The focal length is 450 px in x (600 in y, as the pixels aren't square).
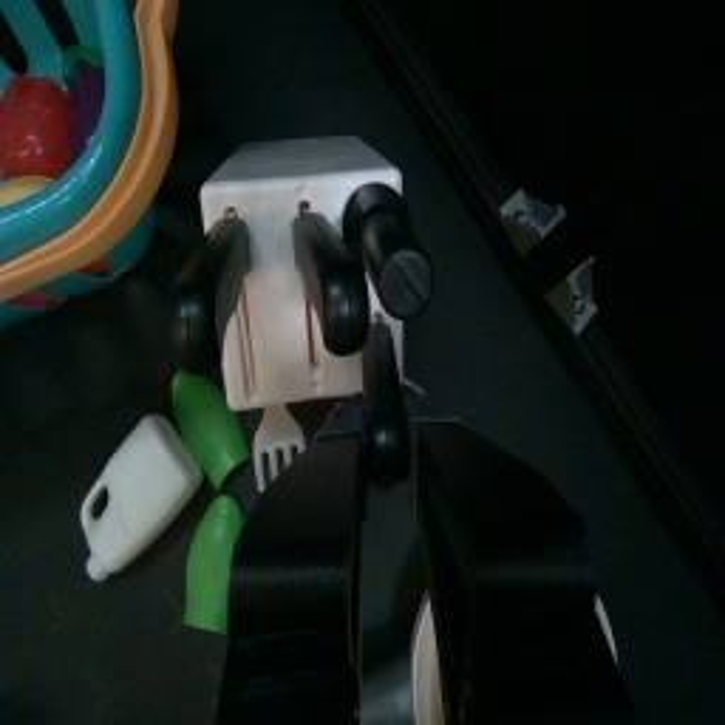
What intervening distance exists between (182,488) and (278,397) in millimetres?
101

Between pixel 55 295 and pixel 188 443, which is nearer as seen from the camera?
pixel 55 295

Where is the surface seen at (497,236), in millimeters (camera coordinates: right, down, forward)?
(86, -60, 288)

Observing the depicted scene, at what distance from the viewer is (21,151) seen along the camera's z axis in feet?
0.845

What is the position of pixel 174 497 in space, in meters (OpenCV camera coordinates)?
(-0.103, 0.055, 0.239)

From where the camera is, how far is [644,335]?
24.9cm

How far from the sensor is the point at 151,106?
0.524ft

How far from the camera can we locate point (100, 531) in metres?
0.239

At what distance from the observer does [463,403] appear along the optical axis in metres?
0.285

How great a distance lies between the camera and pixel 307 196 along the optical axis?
156 mm

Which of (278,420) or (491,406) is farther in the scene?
(491,406)

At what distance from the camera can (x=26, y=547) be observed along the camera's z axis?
25.3 centimetres

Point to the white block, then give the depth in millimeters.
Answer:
(287, 270), 163 millimeters

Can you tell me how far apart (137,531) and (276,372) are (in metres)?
0.126

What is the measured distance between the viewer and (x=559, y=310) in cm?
27.4

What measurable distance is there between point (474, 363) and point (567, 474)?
80 millimetres

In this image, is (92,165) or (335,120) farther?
(335,120)

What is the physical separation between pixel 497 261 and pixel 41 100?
0.291 metres
